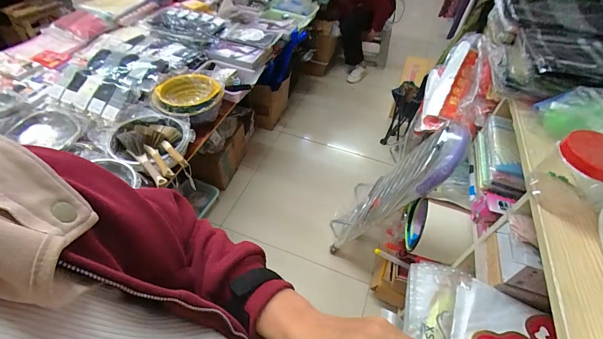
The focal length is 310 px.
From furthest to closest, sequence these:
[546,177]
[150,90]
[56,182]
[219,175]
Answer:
[219,175], [150,90], [546,177], [56,182]

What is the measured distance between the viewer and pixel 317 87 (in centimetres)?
279.3

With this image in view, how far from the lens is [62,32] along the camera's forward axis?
2078 mm

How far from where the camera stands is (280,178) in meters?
1.877

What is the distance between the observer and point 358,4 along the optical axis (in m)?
2.405

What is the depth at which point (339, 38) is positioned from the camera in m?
2.643

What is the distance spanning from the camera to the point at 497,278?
0.679 meters

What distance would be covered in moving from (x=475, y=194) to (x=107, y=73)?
70.47 inches

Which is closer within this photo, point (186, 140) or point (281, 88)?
point (186, 140)

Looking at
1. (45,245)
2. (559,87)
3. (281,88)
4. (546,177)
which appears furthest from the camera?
(281,88)

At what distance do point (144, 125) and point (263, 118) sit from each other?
0.933 m

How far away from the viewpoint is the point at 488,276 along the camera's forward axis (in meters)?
0.700

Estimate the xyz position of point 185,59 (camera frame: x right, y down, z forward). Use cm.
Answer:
(-63.3, -59.8, 166.3)

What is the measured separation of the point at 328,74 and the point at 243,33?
1021 mm

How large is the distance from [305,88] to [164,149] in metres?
1.932

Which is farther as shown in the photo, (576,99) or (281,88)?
(281,88)

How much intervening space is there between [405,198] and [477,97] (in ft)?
1.287

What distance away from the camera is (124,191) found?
0.261 meters

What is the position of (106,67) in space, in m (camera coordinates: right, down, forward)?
(-1.029, -0.538, 1.594)

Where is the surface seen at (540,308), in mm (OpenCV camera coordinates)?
(498, 290, 654)

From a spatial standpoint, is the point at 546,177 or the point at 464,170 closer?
the point at 546,177

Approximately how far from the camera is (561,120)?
0.686 meters

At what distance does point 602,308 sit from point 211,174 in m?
1.579
